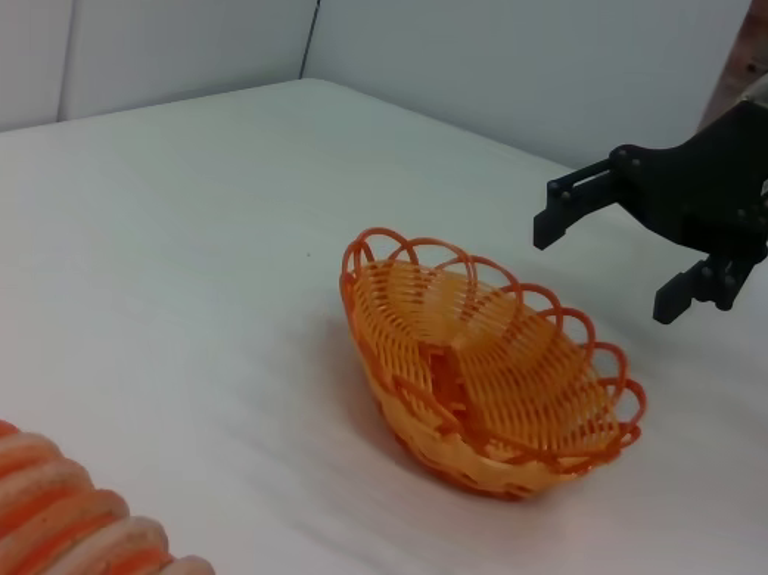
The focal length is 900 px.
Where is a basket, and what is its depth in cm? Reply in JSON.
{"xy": [485, 389], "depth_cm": 40.4}
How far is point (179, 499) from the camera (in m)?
0.310
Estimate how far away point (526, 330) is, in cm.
41.7
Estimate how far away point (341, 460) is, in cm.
35.2
